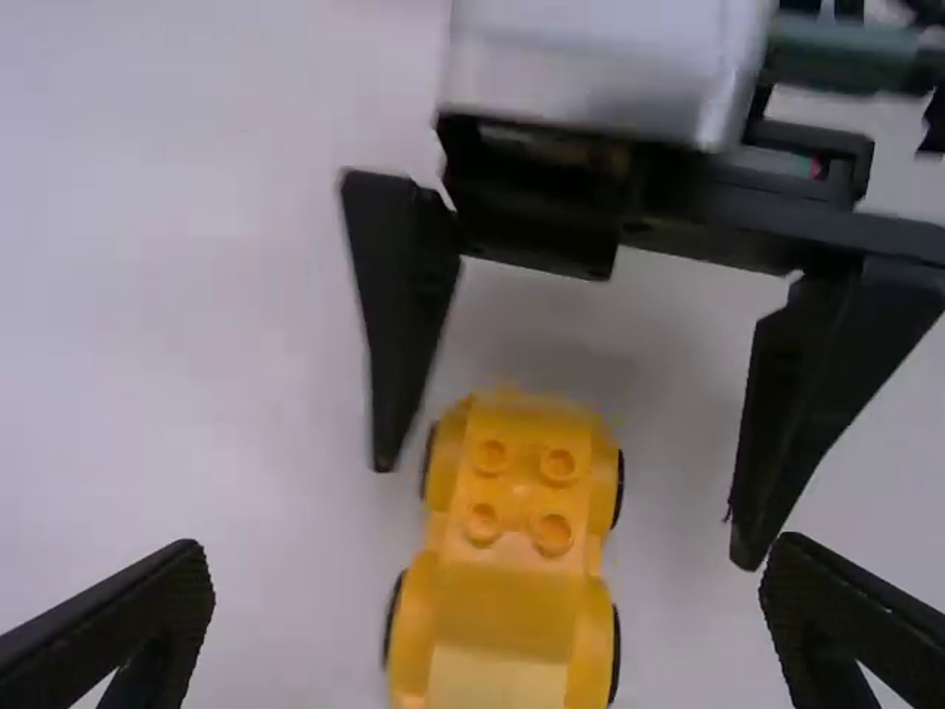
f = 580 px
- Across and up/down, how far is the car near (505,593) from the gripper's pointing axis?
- right by 0.4 centimeters and down by 3.3 centimeters
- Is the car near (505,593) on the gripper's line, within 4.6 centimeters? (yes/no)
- yes
